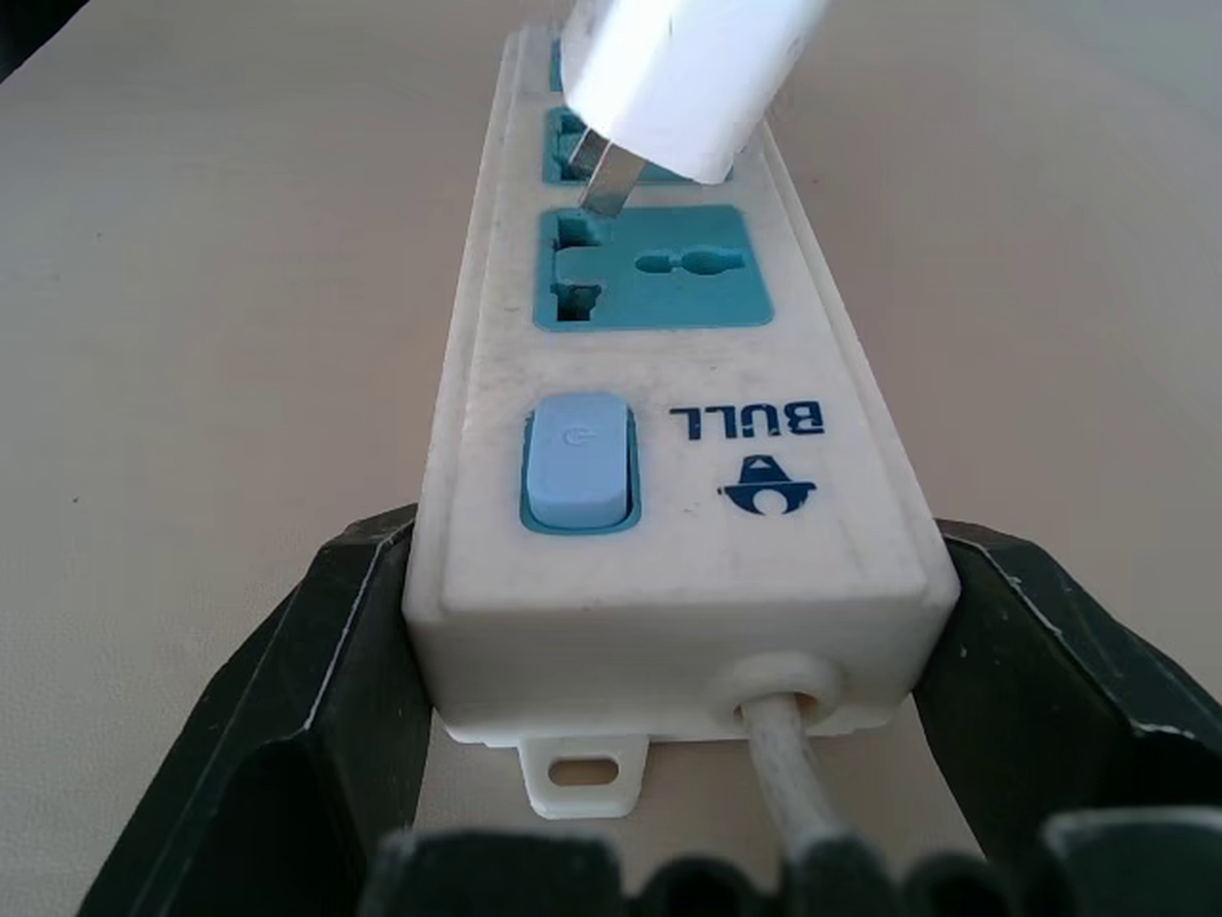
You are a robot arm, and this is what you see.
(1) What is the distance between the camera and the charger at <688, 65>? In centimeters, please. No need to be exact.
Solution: I'd estimate 9 centimeters.
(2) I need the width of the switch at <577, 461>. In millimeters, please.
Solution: That'd be about 11 millimeters.
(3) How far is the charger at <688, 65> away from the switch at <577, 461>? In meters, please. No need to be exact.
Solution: Approximately 0.05 meters.
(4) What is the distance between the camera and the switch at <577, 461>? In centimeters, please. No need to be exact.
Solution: Estimated at 8 centimeters.
